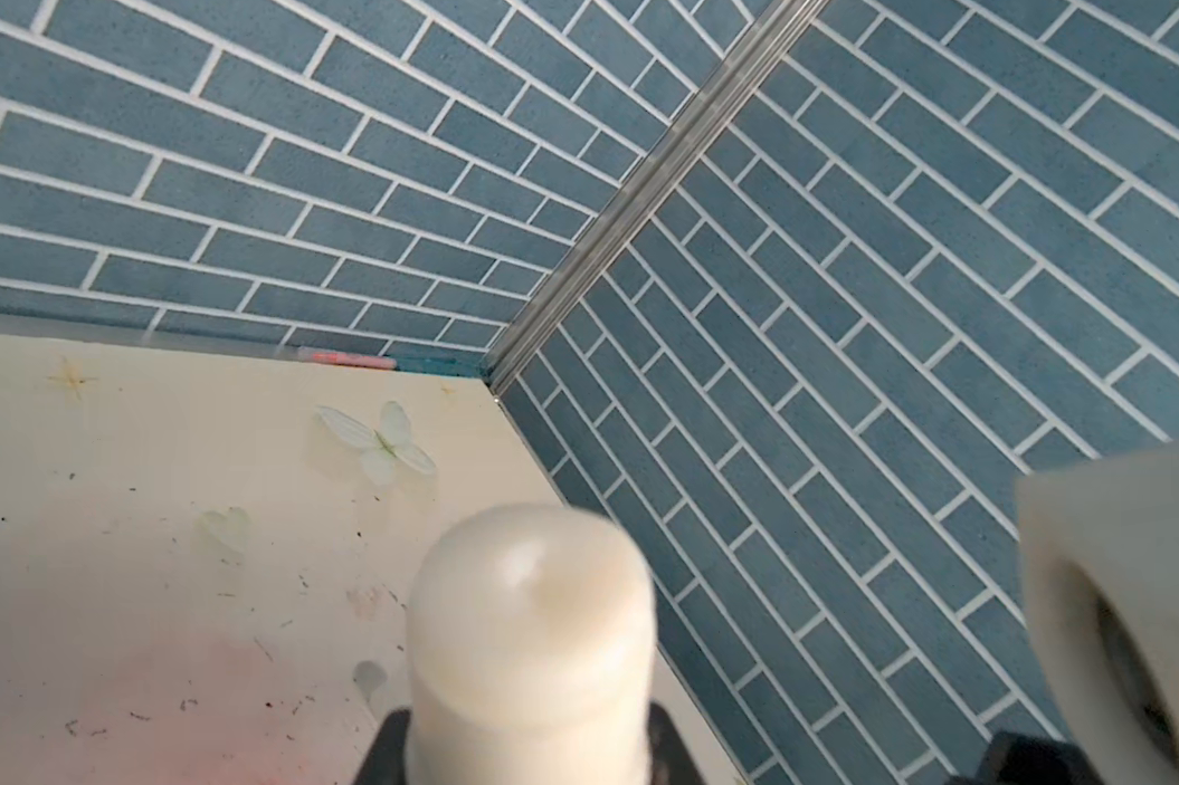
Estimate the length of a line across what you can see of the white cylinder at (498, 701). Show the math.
True size ≈ 2.1 cm
Opposite edges: (412, 700), (648, 704)
Size in the image = √((648 − 412)² + (704 − 700)²) = 236 px
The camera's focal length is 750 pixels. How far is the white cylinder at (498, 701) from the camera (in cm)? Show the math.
Depth = focal length × true size ÷ size in the image = 750 × 2.1 ÷ 236 = 6.7 cm
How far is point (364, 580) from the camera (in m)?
0.530
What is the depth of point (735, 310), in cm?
76.6
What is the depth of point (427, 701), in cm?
6.4
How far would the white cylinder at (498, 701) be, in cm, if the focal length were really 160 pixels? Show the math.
Depth = focal length × true size ÷ size in the image = 160 × 2.1 ÷ 236 = 1.4 cm
